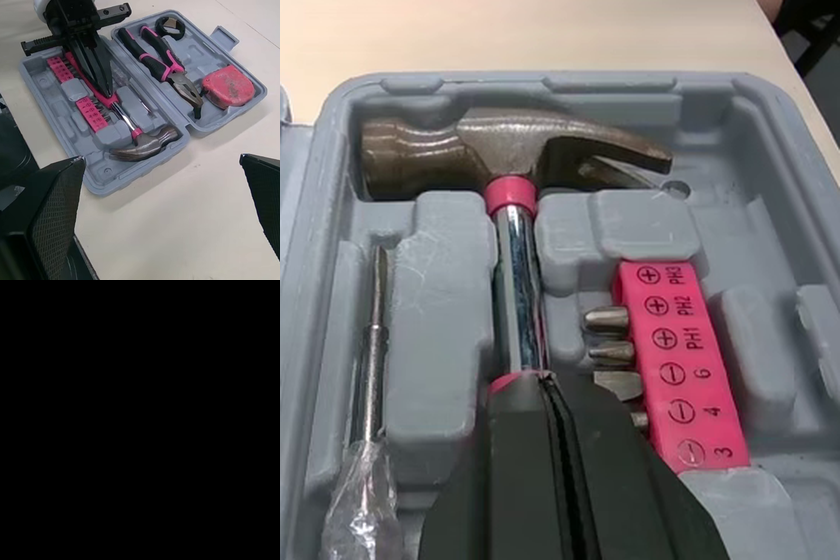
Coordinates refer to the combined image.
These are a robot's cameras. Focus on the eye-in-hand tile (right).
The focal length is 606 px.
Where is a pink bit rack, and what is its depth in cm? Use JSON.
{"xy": [673, 361], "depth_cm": 11.0}
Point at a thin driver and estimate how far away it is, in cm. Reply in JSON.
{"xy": [372, 355], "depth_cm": 11.2}
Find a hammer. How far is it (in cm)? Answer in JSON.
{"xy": [507, 154], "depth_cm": 14.0}
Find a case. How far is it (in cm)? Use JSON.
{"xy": [774, 109], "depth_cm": 14.9}
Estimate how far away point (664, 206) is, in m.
0.128
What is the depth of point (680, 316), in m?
0.115
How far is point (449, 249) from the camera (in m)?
0.124
